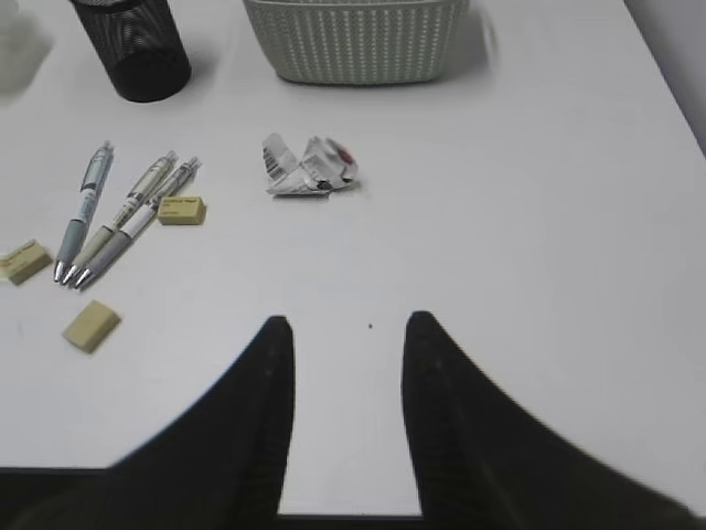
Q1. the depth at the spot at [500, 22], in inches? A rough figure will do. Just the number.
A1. 22

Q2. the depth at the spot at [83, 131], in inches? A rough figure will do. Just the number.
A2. 19

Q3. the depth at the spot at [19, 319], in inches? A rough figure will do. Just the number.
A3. 15

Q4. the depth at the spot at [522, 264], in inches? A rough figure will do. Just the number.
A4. 15

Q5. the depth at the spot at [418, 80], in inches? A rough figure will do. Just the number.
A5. 20

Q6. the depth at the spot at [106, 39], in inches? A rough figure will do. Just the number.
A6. 18

